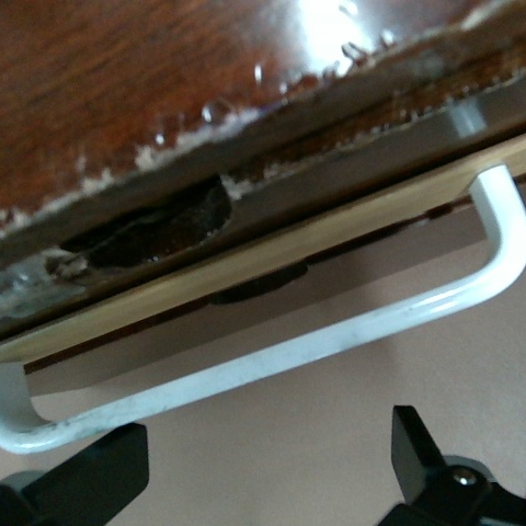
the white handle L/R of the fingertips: left
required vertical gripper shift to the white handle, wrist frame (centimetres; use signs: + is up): +1.8
